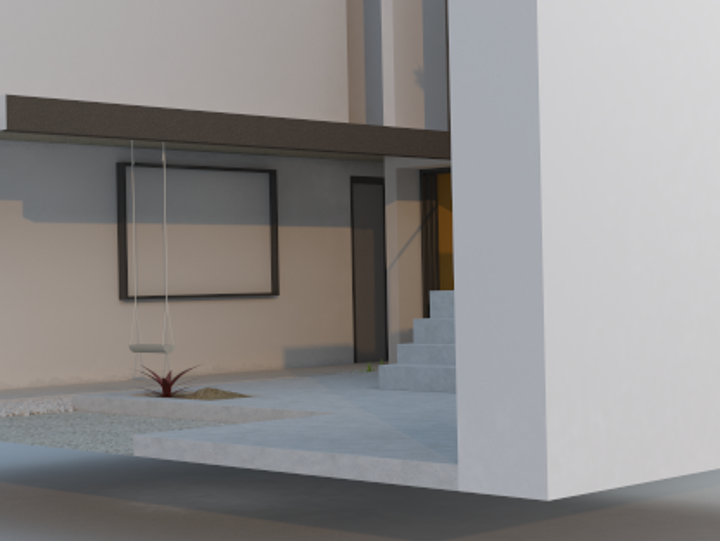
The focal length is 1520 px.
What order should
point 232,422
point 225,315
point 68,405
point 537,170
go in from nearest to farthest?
point 537,170
point 232,422
point 68,405
point 225,315

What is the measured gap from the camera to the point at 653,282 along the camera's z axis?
6.95m

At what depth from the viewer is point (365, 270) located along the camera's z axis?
1664 cm

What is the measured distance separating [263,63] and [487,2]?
30.1ft

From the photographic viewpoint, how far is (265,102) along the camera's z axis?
15.6m

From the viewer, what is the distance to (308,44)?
16018 millimetres

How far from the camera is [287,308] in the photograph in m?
15.7

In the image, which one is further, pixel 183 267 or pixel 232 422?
pixel 183 267

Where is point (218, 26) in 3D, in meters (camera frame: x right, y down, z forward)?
(-1.41, -2.42, 15.13)

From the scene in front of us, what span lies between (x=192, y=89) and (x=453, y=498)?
567cm

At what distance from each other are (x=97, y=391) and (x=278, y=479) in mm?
1779

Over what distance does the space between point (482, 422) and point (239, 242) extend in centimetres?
886

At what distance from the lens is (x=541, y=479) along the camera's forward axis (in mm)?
6381

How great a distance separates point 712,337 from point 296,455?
207 centimetres

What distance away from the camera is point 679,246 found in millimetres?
7113

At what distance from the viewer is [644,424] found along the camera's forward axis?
6.88m

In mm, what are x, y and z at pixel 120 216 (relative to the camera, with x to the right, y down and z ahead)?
(-2238, -500, 14151)

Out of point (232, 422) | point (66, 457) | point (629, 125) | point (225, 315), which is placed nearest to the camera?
point (629, 125)

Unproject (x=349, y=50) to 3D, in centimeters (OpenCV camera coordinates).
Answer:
(-12, -249, 1734)

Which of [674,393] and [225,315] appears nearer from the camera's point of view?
[674,393]

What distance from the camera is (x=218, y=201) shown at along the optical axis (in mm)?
15052

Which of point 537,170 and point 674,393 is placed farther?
point 674,393

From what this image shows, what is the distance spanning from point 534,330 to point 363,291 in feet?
33.6
